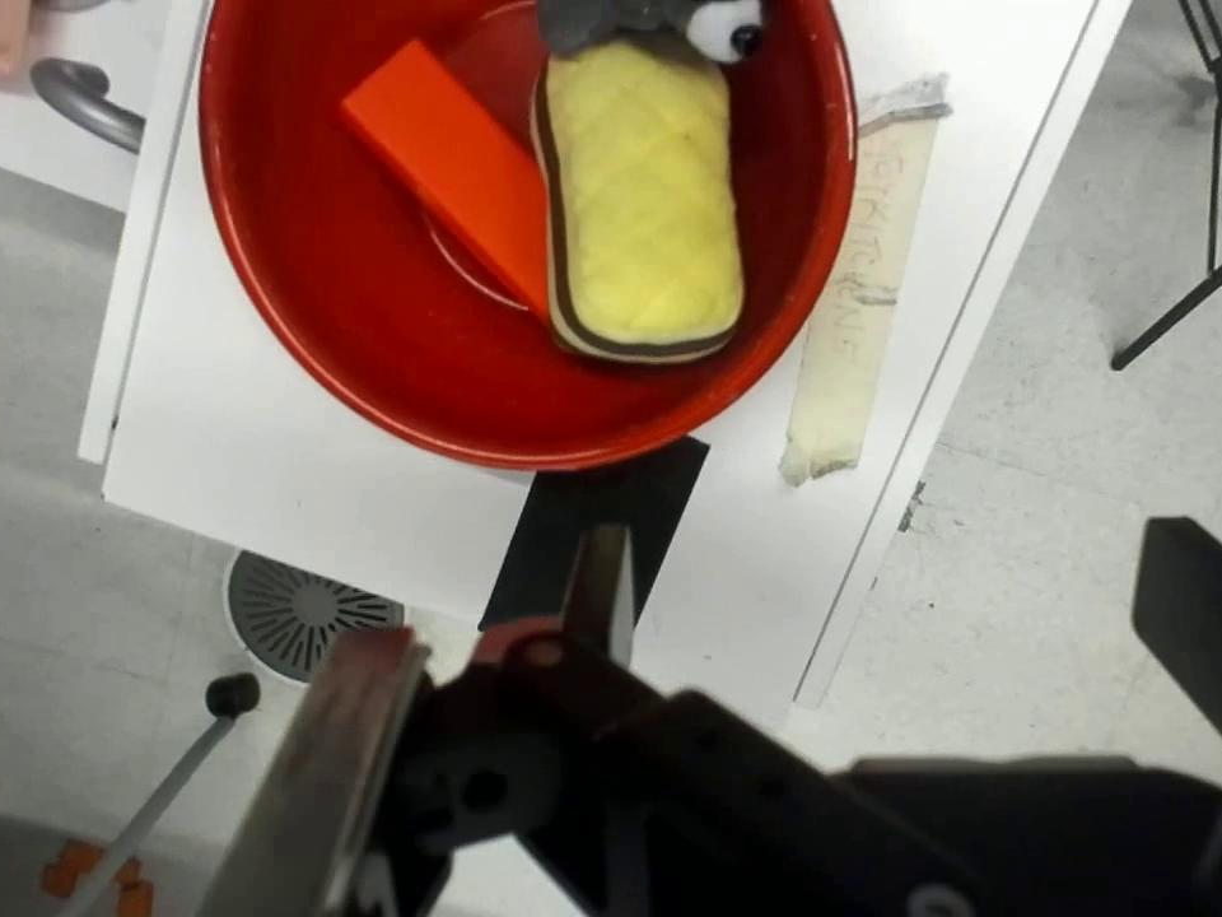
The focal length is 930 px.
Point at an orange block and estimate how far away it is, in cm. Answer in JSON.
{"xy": [419, 119], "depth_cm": 25.5}
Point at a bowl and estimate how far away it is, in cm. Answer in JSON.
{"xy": [430, 358], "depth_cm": 26.9}
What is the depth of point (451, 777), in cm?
10.8
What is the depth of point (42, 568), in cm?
123.4
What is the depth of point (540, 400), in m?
0.27
